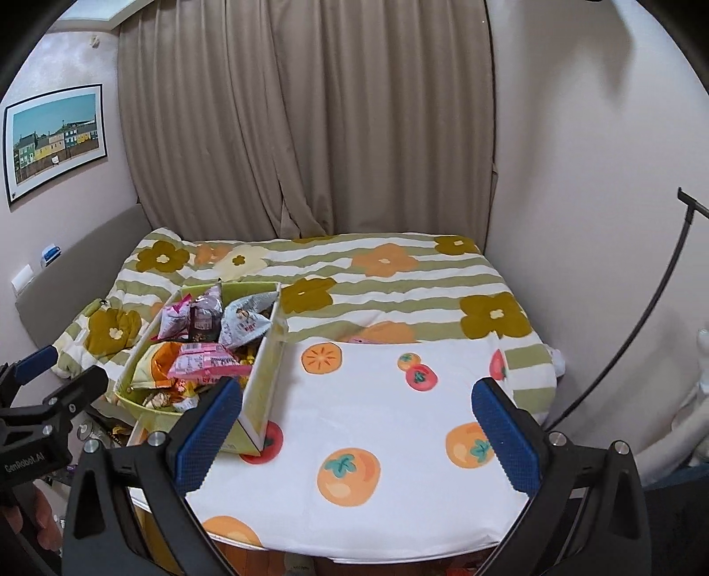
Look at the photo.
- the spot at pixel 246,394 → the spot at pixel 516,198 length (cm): 123
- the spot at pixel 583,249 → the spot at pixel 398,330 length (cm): 66
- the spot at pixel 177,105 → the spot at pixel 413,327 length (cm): 161
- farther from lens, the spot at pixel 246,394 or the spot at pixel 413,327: spot at pixel 413,327
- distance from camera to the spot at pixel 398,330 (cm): 79
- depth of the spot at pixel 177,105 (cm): 93
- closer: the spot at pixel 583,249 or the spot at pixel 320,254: spot at pixel 583,249
